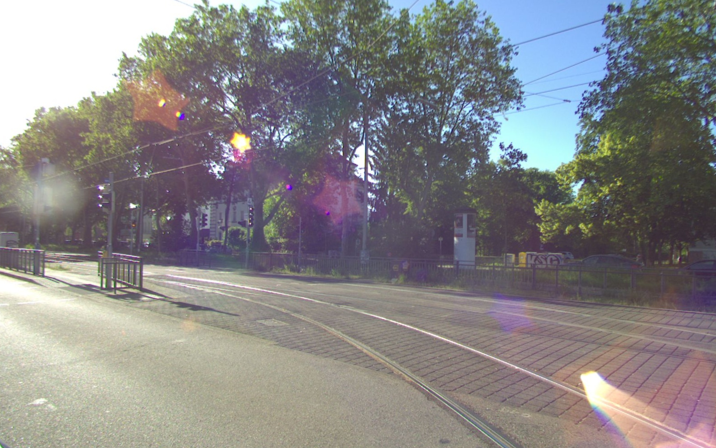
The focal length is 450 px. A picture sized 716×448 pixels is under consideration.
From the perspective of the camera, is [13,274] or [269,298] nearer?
[269,298]

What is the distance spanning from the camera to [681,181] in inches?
843

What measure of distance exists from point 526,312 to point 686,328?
2837 millimetres

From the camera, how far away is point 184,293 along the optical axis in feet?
42.2

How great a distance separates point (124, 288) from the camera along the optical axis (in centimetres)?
1270

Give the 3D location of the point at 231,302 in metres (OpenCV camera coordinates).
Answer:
(-3.06, 1.84, 10.94)

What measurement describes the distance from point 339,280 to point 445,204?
109 feet

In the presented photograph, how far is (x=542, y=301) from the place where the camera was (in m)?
11.9

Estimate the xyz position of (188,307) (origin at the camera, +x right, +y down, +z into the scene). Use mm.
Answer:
(-3700, 1782, 9917)

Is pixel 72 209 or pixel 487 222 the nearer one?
pixel 487 222

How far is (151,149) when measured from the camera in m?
42.9

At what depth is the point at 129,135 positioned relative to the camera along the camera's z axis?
3983 centimetres

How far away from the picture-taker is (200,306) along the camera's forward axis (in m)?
10.1

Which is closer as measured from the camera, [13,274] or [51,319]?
[51,319]

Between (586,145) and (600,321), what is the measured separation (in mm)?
41462

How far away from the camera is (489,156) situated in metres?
29.5

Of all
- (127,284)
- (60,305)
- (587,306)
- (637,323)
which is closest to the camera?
(637,323)

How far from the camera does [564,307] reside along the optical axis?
10880 mm

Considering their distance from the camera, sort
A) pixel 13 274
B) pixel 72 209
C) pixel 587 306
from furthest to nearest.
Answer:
pixel 72 209 → pixel 13 274 → pixel 587 306

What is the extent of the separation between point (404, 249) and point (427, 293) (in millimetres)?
15714

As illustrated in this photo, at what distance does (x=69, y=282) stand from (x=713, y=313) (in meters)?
18.9

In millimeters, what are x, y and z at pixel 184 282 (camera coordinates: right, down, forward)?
(-6319, 2084, 16551)

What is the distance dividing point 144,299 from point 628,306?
12126 millimetres
